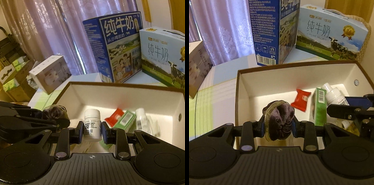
The storage box at pixel x=362, y=70 appears at a camera distance of 25 centimetres.
Between the scrunchie at pixel x=278, y=121 and the spot at x=245, y=36, the lens is nearest to the scrunchie at pixel x=278, y=121.
Between the spot at x=284, y=121 and the spot at x=325, y=18, the one lying at greater depth is the spot at x=325, y=18.
The distance between the lens and the spot at x=255, y=76 is 26 centimetres.
Depth-wise, of the spot at x=323, y=118 and the spot at x=214, y=108, the nearer is the spot at x=323, y=118.
The distance from the scrunchie at pixel x=278, y=121 to the spot at x=255, y=76 is 16 centimetres.
